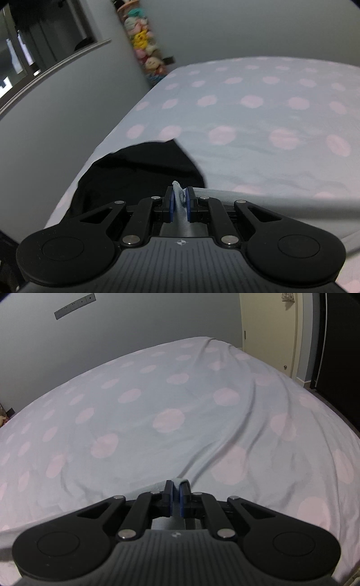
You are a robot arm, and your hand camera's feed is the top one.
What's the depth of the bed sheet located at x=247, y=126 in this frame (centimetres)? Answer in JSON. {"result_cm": 38.7}
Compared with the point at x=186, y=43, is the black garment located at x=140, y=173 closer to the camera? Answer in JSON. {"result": true}
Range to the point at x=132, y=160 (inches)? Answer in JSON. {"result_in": 14.2}
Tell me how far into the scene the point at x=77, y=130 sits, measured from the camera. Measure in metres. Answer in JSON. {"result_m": 1.164}
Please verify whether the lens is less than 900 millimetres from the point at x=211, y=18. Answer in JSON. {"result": false}
